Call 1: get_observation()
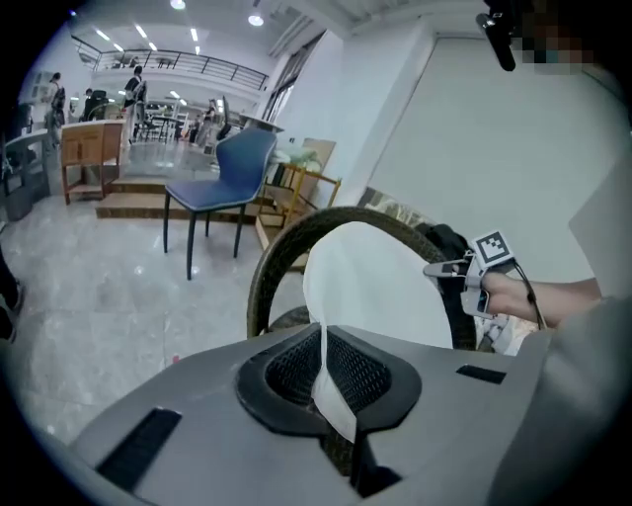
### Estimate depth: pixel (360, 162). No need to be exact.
about 39 inches

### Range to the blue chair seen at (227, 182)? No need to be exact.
about 31 inches

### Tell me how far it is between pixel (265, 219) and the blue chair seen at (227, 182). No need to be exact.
about 20 inches

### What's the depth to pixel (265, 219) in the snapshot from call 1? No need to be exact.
about 50 inches

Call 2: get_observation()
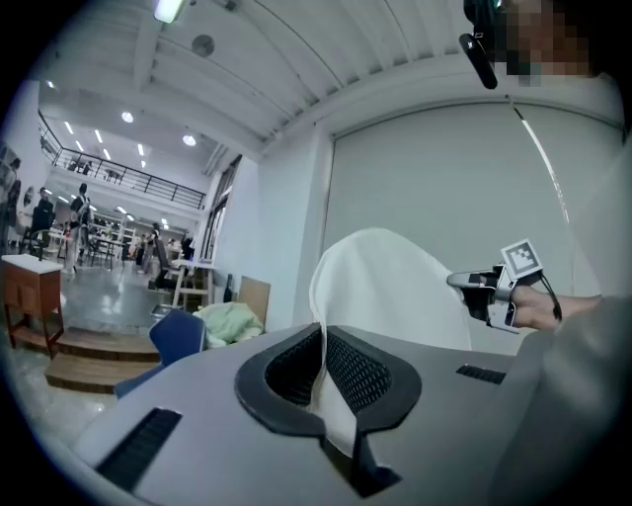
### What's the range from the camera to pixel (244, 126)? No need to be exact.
about 57 inches

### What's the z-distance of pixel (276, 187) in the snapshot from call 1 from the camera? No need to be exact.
about 47 inches

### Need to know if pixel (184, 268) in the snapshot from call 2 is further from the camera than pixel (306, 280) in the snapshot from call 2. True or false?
true

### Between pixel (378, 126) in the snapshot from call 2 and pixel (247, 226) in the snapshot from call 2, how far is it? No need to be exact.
about 69 inches

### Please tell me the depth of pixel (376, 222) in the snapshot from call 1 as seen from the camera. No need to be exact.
about 16 inches

